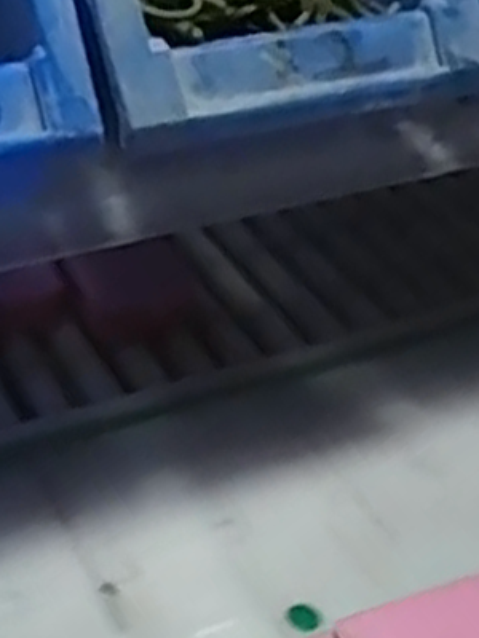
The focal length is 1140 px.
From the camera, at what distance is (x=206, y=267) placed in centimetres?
51.4

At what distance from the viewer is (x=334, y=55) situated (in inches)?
13.61

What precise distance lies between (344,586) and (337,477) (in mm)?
48

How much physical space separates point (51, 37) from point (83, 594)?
0.166 m

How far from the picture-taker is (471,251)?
535mm

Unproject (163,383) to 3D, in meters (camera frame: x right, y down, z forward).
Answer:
(-0.030, 0.026, 0.448)

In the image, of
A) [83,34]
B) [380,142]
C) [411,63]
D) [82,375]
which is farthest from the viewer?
[82,375]

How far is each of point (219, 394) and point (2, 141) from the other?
167mm

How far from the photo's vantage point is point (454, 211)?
0.560 meters

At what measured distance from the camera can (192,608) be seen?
0.347 meters

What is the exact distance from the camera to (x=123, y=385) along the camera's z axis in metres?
0.447

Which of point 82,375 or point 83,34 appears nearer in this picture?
point 83,34

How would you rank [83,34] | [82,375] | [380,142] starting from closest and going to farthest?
[83,34]
[380,142]
[82,375]

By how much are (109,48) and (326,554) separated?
173mm

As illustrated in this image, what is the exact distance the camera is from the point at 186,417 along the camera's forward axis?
0.424 m

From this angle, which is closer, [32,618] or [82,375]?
[32,618]

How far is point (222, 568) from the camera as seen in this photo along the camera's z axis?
0.361m

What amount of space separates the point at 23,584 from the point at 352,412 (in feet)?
0.472

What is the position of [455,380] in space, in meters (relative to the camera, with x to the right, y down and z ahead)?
(0.085, 0.024, 0.451)

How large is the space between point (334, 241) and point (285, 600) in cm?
22.5

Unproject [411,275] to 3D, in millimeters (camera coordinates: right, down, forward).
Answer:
(77, -19, 517)

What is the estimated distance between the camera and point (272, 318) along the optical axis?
0.487 meters
